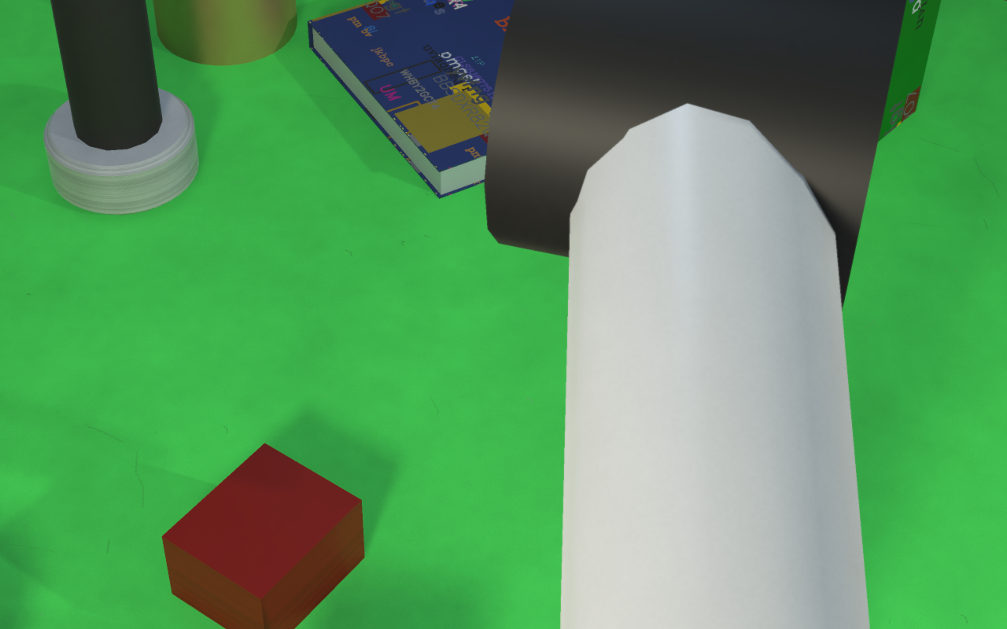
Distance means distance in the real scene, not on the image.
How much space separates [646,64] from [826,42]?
0.032m

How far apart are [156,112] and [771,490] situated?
0.755m

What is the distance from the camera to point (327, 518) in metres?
0.784

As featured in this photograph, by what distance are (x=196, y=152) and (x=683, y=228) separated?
28.97 inches

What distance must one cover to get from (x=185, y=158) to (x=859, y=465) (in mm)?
402

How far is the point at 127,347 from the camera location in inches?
36.00

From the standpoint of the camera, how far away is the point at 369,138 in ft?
3.416

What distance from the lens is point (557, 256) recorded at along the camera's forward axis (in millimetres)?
971

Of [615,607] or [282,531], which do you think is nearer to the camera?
[615,607]

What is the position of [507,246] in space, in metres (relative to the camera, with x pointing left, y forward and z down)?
(-0.002, 0.976, -0.037)

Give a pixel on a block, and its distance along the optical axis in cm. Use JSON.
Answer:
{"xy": [265, 544], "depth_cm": 77.3}

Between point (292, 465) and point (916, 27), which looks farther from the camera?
point (916, 27)

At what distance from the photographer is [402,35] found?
3.546 feet

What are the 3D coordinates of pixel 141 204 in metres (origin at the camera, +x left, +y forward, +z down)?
(0.199, 0.982, -0.060)

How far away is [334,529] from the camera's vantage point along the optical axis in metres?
0.782

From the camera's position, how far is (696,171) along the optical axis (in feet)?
1.013

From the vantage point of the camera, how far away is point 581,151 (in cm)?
32.4

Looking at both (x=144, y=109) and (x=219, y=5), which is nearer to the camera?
(x=144, y=109)
